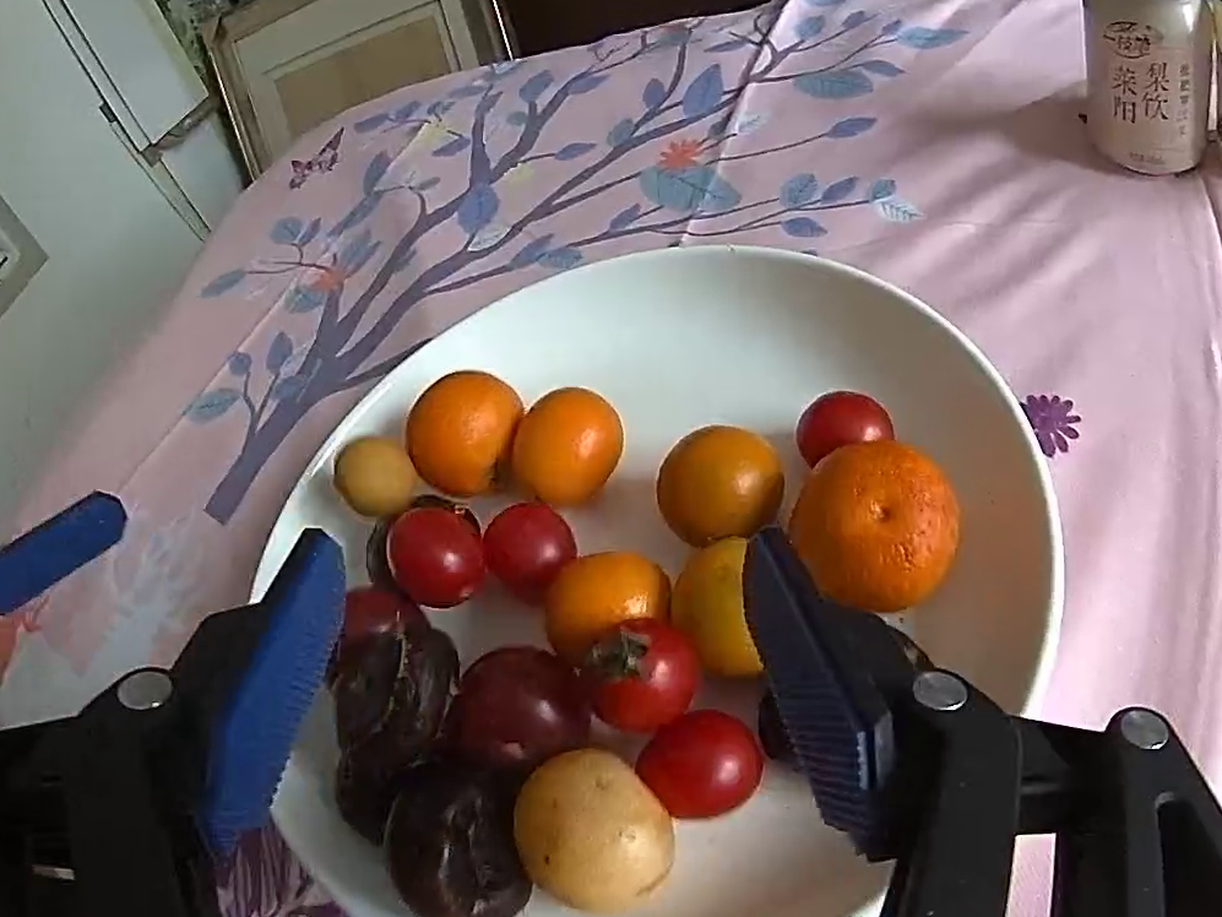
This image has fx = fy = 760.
Q1. Which is further off, the fruit at 872,528 or the white bowl? Tell me briefly.
A1. The white bowl is the more distant one.

Q2. Any idea how wide the orange tomato at 573,434 is? Tell me briefly.
A2. It's about 35 millimeters across.

